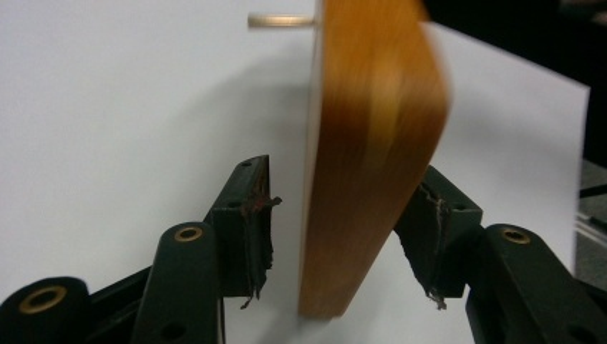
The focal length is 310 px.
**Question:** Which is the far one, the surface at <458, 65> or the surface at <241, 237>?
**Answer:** Looks like the surface at <458, 65>.

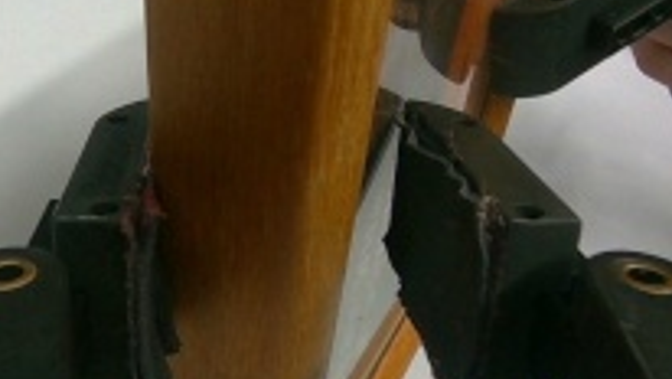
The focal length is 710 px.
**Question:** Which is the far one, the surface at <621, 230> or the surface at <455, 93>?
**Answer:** Looks like the surface at <621, 230>.

